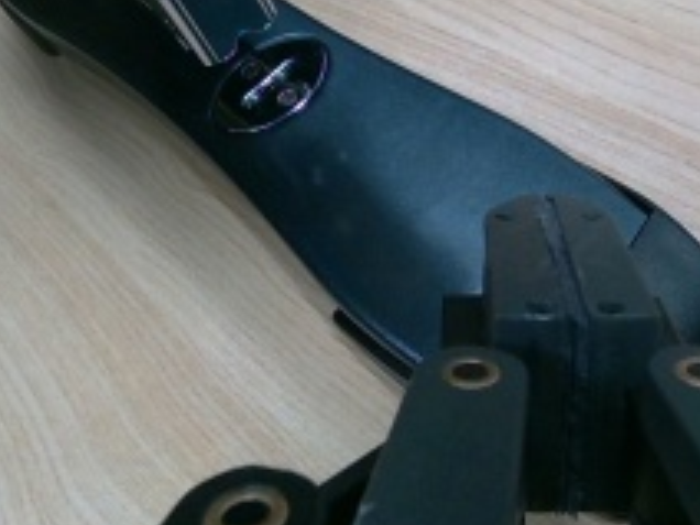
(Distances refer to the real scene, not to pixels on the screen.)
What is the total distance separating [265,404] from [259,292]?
0.024 meters

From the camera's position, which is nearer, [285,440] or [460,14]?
[285,440]

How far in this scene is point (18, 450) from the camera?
15.1cm

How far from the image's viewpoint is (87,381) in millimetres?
154

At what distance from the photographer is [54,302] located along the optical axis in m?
0.167

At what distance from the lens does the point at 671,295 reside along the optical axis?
9.2 cm

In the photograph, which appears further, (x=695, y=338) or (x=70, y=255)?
(x=70, y=255)

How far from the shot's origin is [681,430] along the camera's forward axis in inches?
2.26

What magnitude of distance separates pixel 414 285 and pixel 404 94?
0.050 meters

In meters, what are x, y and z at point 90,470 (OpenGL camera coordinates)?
(-0.046, -0.037, -0.143)

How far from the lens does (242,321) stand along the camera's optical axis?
0.147m

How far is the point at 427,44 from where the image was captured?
168mm

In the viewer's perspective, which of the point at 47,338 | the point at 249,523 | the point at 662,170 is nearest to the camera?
the point at 249,523

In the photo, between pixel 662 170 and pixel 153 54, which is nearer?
pixel 662 170

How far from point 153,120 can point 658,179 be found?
0.401ft

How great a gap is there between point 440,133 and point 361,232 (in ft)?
0.080

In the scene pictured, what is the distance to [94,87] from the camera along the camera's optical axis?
20.1 cm

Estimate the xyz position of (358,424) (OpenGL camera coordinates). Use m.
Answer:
(0.002, -0.028, -0.128)

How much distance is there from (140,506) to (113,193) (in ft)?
0.243

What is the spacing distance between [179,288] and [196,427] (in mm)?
31

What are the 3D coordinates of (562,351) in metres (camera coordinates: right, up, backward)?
(0.020, -0.009, -0.067)

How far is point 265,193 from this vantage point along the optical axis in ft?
0.484

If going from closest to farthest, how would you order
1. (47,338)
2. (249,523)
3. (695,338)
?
(249,523)
(695,338)
(47,338)
